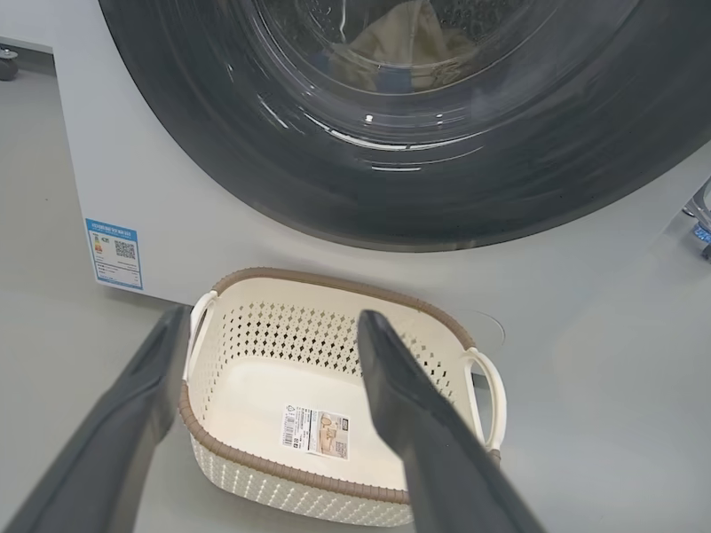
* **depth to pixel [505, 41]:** 37 centimetres
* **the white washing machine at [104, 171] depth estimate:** 41 centimetres
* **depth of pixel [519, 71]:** 37 centimetres
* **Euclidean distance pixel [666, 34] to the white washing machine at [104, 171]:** 48 centimetres
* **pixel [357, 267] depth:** 49 centimetres
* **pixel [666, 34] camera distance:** 31 centimetres
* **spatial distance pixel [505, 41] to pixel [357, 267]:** 25 centimetres
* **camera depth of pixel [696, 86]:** 32 centimetres
